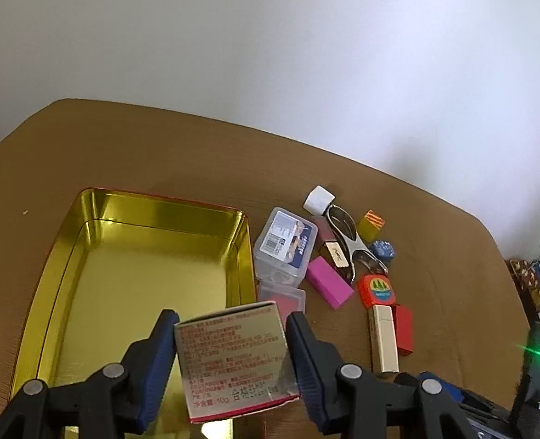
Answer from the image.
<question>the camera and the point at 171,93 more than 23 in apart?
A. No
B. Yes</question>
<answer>A</answer>
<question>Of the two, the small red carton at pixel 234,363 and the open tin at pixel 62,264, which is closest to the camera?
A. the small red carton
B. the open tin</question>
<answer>A</answer>
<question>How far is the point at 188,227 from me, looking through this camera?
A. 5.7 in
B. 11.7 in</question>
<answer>B</answer>
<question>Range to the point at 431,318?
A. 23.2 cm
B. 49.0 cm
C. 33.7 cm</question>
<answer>C</answer>
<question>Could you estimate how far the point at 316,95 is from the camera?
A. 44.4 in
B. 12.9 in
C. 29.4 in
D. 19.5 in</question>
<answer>D</answer>
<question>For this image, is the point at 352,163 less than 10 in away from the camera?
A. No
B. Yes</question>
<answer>A</answer>
